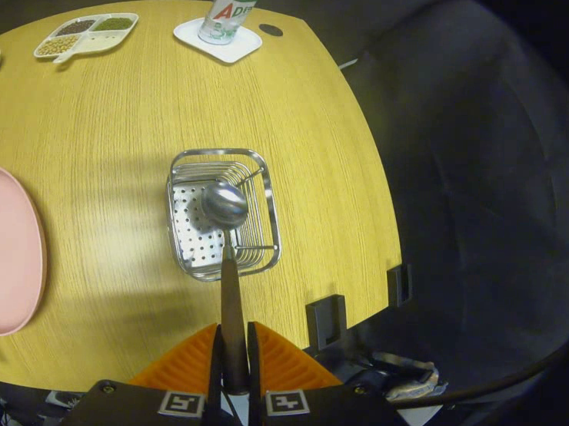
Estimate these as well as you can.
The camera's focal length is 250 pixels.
- Please compute the straight-line distance between the table at (111, 135) and point (319, 317). Measure in millimeters.
= 370
- Tell me how far into the scene point (319, 317) sits, measured from the camera. Measure in millimeters.
= 309
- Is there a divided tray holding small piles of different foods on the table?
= Yes, a white divided tray with several small piles sits near the top left.
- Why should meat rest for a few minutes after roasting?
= Resting helps the meat keep its juices when it is cut.
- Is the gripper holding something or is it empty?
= The gripper is holding a utensil by its dark handle.
- I'd like the distance from the camera to point (260, 228). Measure in millimeters.
= 297
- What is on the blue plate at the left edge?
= The plate is pink, not blue, and the part in view is empty.
